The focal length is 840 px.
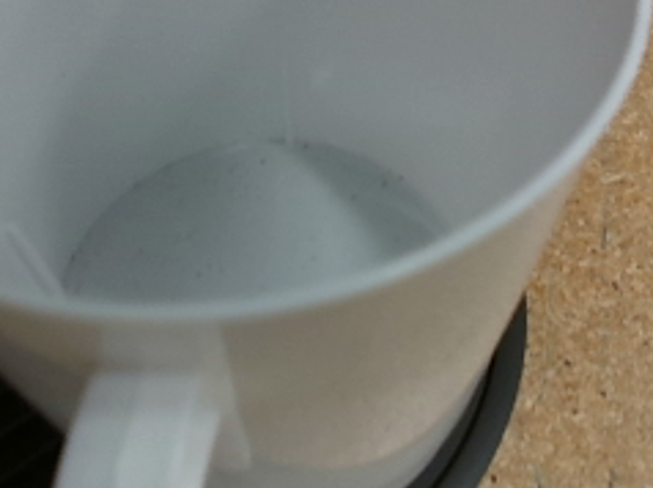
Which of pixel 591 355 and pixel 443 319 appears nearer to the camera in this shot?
pixel 443 319

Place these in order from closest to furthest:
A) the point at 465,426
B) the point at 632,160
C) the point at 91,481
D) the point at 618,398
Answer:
the point at 91,481 < the point at 465,426 < the point at 618,398 < the point at 632,160

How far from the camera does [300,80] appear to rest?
142 millimetres

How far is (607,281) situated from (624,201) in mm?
22

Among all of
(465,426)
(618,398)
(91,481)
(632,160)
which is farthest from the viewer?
(632,160)

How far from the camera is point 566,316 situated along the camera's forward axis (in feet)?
0.571

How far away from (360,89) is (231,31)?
0.023 metres

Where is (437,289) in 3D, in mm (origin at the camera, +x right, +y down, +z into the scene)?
(8, 3, 59)

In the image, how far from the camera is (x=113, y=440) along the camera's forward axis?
56 millimetres

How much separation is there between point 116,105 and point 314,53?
3.3cm

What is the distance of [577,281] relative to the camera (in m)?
0.178

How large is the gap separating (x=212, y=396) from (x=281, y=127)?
92 millimetres

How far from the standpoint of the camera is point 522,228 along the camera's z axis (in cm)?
6.0

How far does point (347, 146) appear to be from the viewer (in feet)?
0.491

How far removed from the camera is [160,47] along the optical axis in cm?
13.3

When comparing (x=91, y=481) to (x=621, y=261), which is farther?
(x=621, y=261)

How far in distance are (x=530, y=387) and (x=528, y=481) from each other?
1.8 cm

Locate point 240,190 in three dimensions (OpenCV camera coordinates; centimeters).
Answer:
(-1.5, -1.0, 14.9)

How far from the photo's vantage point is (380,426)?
8.7 cm

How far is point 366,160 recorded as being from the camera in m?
0.149

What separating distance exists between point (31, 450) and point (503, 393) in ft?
0.245

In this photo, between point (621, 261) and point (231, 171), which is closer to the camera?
point (231, 171)

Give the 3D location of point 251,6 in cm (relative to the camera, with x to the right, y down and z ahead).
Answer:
(-1.2, -3.7, 13.2)
